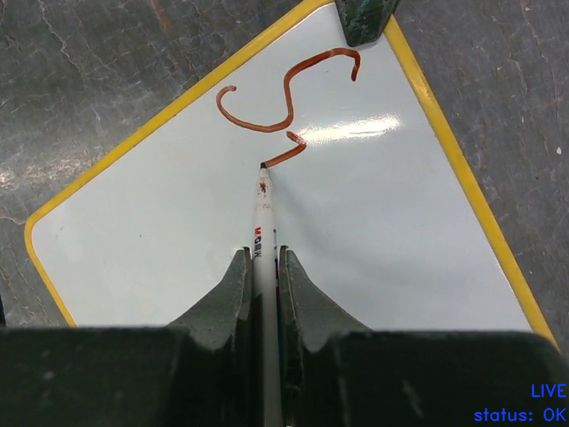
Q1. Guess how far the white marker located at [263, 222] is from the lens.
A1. About 15.5 centimeters.

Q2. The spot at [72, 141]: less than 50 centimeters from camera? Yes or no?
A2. Yes.

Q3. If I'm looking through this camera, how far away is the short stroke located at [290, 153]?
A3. About 18.2 centimeters.

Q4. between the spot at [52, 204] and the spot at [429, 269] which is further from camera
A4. The spot at [52, 204].

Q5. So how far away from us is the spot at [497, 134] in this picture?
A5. About 40.3 centimeters.

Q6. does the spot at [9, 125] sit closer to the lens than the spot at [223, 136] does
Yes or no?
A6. No.

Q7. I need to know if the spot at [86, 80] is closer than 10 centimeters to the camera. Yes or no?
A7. No.

